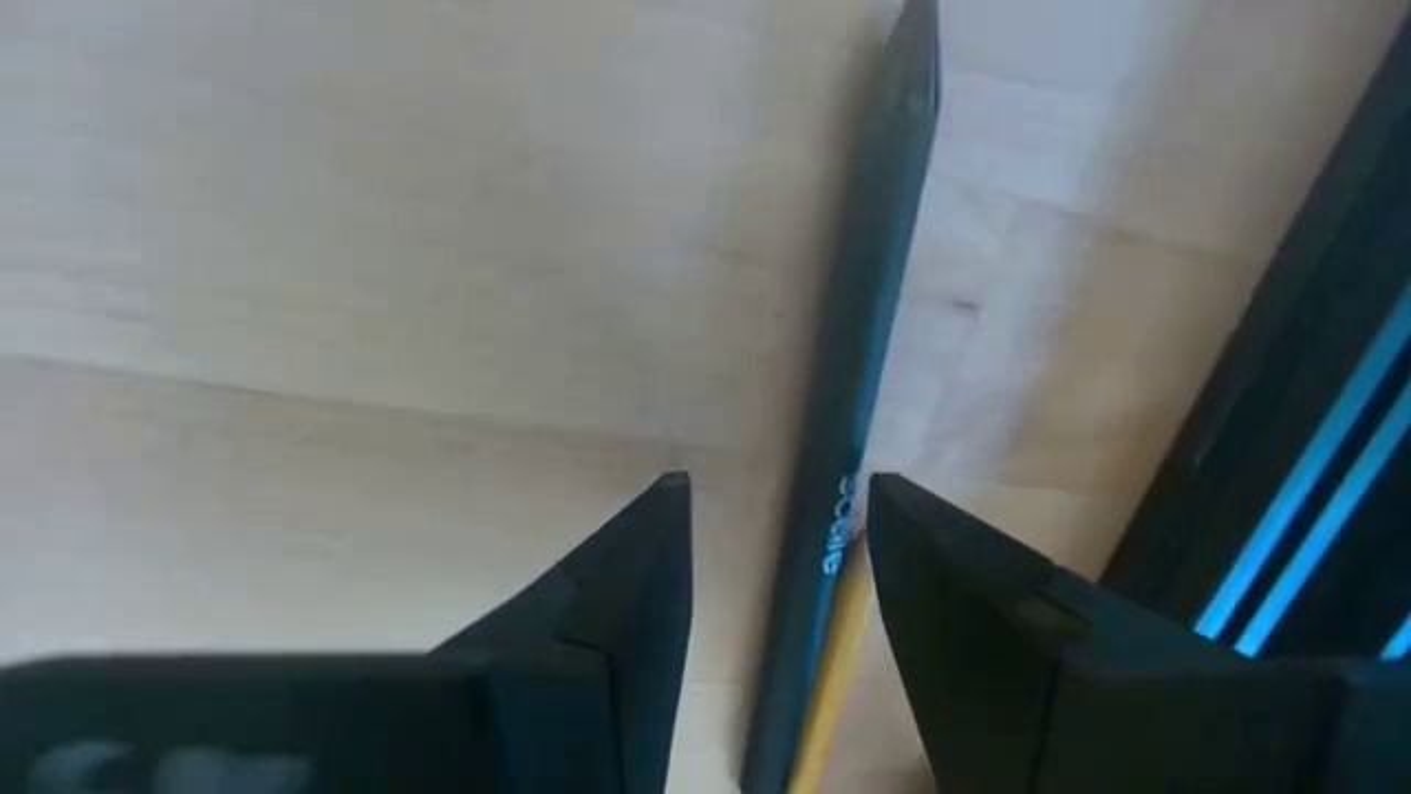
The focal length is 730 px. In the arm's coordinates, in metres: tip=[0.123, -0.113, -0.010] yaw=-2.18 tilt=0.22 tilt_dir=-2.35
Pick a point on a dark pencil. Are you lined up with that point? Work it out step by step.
Dark pencil: pixel (856, 398)
Where the gripper would land: (757, 494)
Gap right in the image ≈ 0.014 m
Gap up in the image ≈ 0.017 m
Image right, in the arm's axes = (cos(yaw), sin(yaw)) = (cos(-2.18), sin(-2.18)) = (-0.572, -0.820)
Image up, in the arm's axes = (-sin(yaw), cos(yaw)) = (0.820, -0.572)
Move = gap right * image right + gap up * image up = 0.014 * (-0.572, -0.820) + 0.017 * (0.820, -0.572) = (0.006, -0.021) m
Goal = tip + move = (0.123, -0.113) + (0.006, -0.021) = (0.129, -0.134) m
Distance to move = sqrt(0.006^2 + (-0.021)^2) = 0.022 m
Lined up (within 0.02 m)? 0.022 >= 0.02, so no
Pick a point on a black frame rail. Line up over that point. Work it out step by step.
Black frame rail: pixel (1304, 398)
Where the gripper would land: (757, 494)
Gap right in the image ≈ 0.089 m
Gap up in the image ≈ 0.014 m
Image right, in the arm's axes = (cos(yaw), sin(yaw)) = (cos(-2.18), sin(-2.18)) = (-0.572, -0.820)
Image up, in the arm's axes = (-sin(yaw), cos(yaw)) = (0.820, -0.572)
Move = gap right * image right + gap up * image up = 0.089 * (-0.572, -0.820) + 0.014 * (0.820, -0.572) = (-0.039, -0.081) m
Goal = tip + move = (0.123, -0.113) + (-0.039, -0.081) = (0.084, -0.194) m
Distance to move = sqrt((-0.039)^2 + (-0.081)^2) = 0.090 m
Lined up before moving (within 0.02 m)? 0.090 >= 0.02, so no
